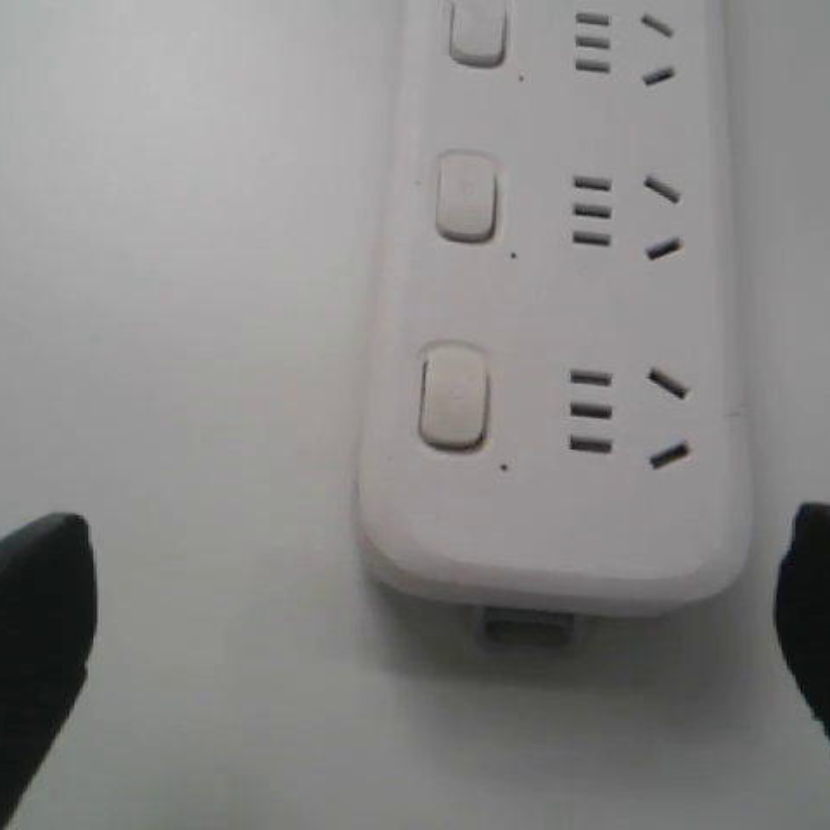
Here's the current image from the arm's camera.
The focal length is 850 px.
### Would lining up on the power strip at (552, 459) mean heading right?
yes

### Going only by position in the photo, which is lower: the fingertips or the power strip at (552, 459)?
the fingertips

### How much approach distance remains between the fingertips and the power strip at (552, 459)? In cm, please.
approx. 3 cm

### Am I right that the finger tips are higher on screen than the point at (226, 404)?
no

